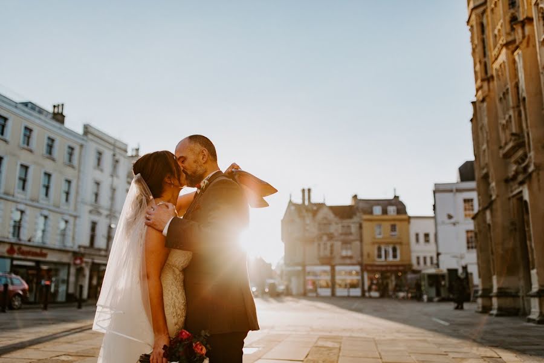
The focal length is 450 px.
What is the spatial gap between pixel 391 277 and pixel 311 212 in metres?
13.8

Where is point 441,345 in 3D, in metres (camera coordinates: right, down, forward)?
(3.44, 3.33, 9.05)

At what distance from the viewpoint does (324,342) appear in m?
9.46

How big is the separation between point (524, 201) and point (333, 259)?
44682mm

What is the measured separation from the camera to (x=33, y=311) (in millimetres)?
19156

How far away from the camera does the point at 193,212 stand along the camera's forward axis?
2.49 metres

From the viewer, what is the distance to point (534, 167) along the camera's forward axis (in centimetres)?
1396

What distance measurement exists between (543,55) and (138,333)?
50.9 ft

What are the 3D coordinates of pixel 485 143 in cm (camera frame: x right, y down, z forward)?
(985, -177, 2059)

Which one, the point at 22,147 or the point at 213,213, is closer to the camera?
the point at 213,213

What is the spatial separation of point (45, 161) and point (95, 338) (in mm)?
25093

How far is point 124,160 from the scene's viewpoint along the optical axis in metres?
40.0

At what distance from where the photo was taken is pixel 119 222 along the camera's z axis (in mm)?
2631

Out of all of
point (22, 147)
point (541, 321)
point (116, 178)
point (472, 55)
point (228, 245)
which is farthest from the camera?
point (116, 178)

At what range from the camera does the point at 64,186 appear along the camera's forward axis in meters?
33.1

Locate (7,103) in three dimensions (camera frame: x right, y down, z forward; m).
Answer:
(-16.49, -4.84, 27.78)

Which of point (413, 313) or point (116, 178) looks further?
point (116, 178)

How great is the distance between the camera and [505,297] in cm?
1722

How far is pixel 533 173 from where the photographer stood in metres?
14.1

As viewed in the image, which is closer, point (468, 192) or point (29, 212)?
point (29, 212)

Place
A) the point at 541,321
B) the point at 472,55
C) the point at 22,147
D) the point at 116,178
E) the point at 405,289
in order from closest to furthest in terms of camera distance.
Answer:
the point at 541,321 < the point at 472,55 < the point at 22,147 < the point at 116,178 < the point at 405,289

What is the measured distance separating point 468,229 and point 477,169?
24.7 metres

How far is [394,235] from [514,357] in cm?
5300
